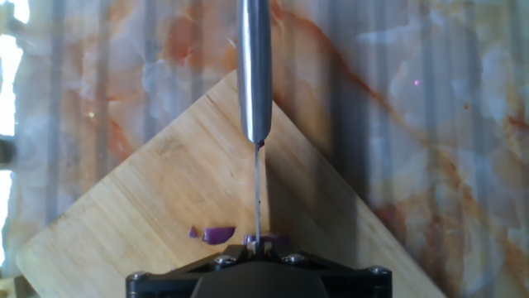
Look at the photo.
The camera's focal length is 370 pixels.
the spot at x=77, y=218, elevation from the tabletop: 18 mm
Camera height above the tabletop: 316 mm
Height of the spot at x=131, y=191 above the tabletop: 18 mm
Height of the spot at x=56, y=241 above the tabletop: 18 mm
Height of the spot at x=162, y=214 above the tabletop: 18 mm
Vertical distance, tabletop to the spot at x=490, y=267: 0 mm
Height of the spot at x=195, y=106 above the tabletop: 17 mm
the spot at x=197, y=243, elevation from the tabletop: 18 mm
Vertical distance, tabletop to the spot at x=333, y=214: 17 mm
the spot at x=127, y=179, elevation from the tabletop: 17 mm
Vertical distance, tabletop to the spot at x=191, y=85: 0 mm
